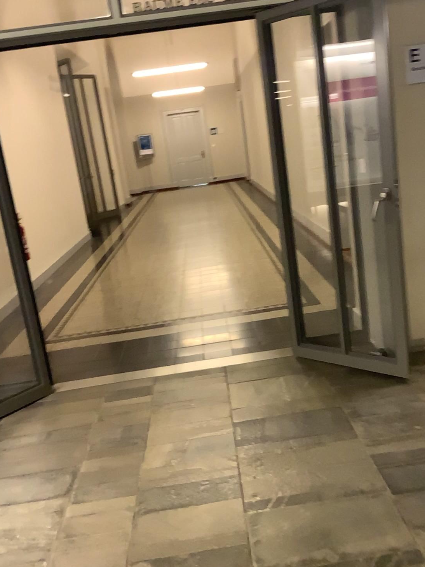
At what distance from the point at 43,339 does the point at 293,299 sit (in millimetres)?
1840

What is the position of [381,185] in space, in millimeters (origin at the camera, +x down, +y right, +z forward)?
(-557, 960, 3504)

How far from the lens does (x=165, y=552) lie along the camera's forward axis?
7.58 ft

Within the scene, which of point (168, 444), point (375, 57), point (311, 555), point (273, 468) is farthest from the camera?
point (375, 57)

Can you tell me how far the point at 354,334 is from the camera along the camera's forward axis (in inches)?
148

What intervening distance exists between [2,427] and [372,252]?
2306mm

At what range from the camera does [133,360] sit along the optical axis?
14.5 feet

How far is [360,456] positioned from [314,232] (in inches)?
85.2

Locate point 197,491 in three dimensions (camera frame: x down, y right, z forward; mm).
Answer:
(889, -63, 2675)

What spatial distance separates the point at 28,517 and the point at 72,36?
2.63 metres

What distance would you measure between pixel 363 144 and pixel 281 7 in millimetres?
930

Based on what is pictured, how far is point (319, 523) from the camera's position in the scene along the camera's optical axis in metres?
2.34

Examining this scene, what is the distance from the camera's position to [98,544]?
7.96ft

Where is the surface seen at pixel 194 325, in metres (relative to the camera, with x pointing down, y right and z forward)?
(0.33, -0.14, 4.90)

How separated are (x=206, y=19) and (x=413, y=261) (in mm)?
1919

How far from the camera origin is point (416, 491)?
96.2 inches

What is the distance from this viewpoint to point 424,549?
2.12 metres

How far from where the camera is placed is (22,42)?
3.68 metres

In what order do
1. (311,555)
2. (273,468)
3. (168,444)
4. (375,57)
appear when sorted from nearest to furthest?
(311,555)
(273,468)
(168,444)
(375,57)

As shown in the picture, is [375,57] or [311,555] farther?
[375,57]

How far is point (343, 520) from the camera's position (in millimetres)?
2337

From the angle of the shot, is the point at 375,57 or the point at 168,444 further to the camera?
the point at 375,57
